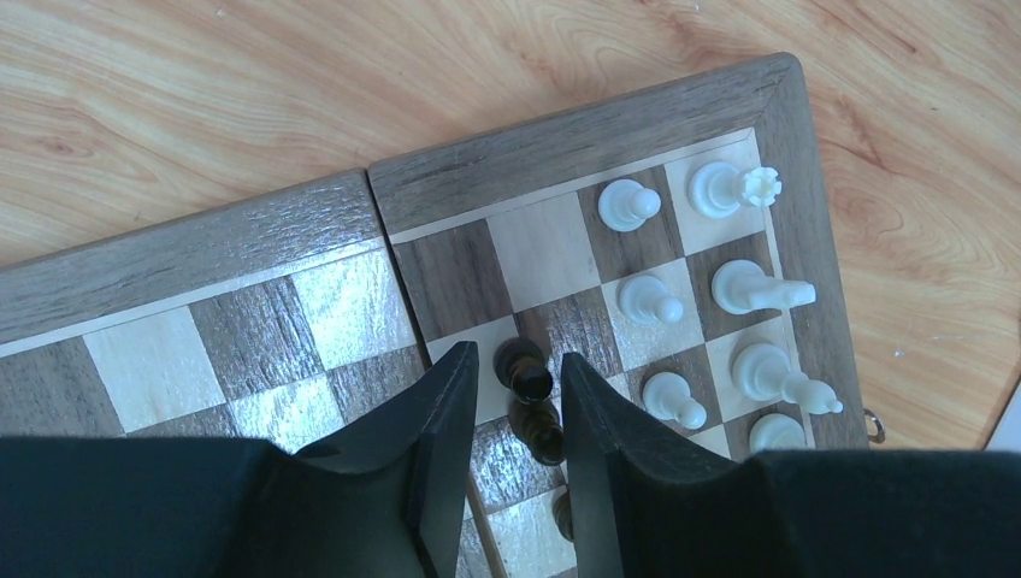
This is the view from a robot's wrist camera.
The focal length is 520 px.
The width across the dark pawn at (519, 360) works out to 14 mm.
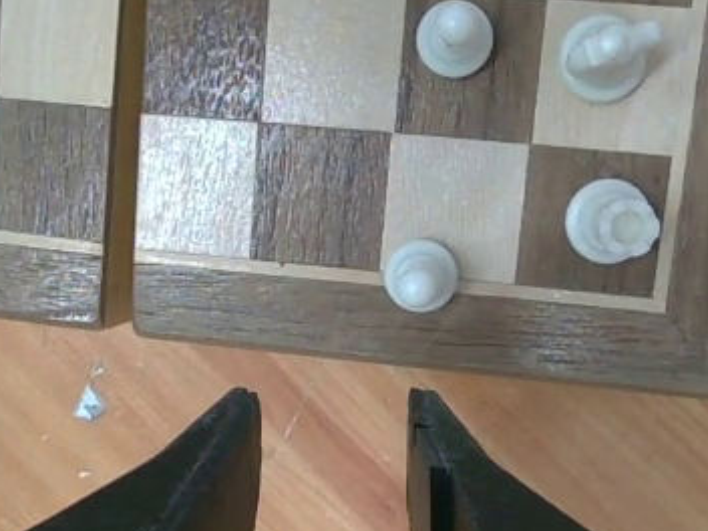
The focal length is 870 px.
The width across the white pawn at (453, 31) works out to 16 mm.
